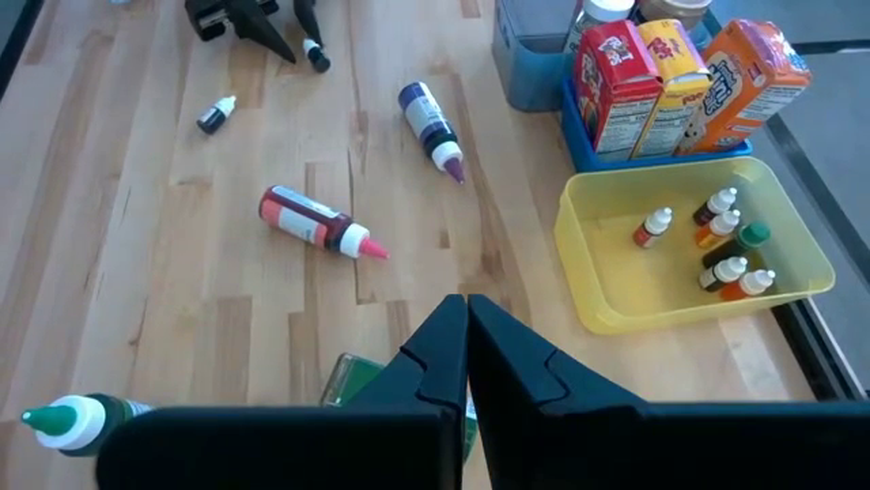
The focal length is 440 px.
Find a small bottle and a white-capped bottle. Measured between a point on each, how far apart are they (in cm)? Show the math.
Small bottle: pixel (324, 226), depth ≈ 36.9 cm
White-capped bottle: pixel (729, 270), depth ≈ 35.9 cm
Difference in the image plane ≈ 33.6 cm
Depth difference = 36.9 - 35.9 = 1.0 cm
Total distance = sqrt(difference in the image plane^2 + depth difference^2) = sqrt(33.6^2 + 1.0^2) = 33.6 cm
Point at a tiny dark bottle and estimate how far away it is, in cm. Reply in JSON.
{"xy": [212, 120], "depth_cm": 44.3}
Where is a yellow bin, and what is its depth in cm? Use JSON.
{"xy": [635, 290], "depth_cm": 38.7}
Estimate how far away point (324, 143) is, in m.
0.450
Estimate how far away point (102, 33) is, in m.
0.511
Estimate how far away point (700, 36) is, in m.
0.419
